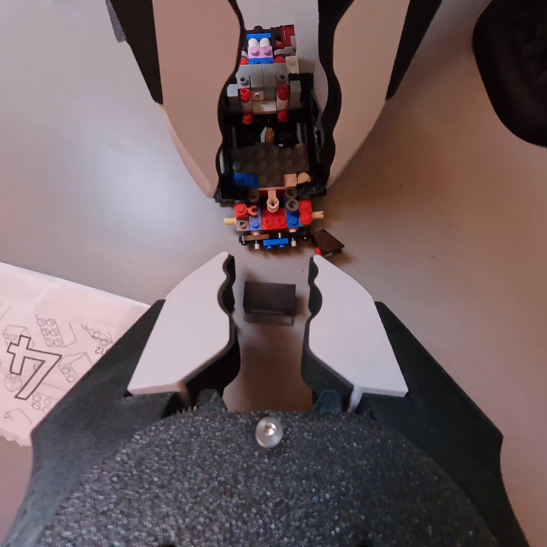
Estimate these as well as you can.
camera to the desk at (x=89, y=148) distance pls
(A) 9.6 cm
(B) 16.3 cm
(B)
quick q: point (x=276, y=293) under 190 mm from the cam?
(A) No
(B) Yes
(B)
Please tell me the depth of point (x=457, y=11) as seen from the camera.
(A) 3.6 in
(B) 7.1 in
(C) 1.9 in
(B)
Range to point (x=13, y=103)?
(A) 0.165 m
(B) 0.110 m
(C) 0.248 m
(A)
